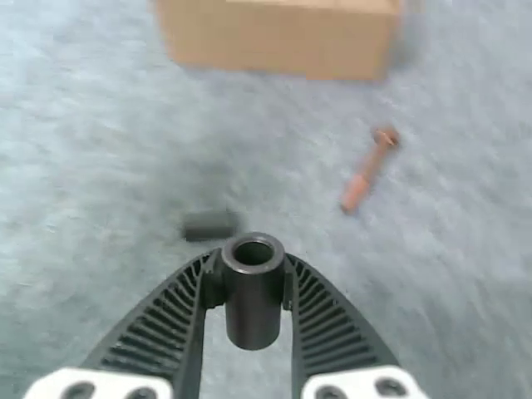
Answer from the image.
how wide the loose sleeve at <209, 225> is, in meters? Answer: 0.019
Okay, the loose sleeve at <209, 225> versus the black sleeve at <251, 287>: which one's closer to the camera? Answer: black sleeve
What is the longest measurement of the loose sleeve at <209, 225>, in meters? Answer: 0.041
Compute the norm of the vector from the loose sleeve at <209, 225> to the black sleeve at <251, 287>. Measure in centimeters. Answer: 13.7
